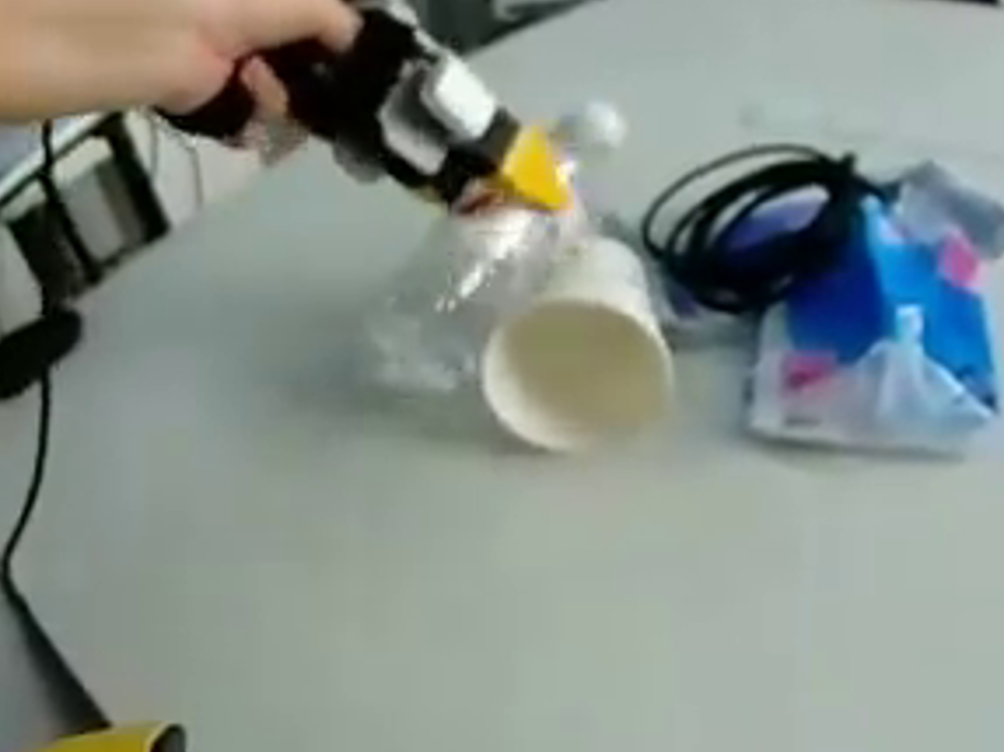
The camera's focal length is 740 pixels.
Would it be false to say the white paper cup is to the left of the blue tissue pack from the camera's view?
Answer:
No
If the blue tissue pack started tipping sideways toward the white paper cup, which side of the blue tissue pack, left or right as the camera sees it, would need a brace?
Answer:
Left
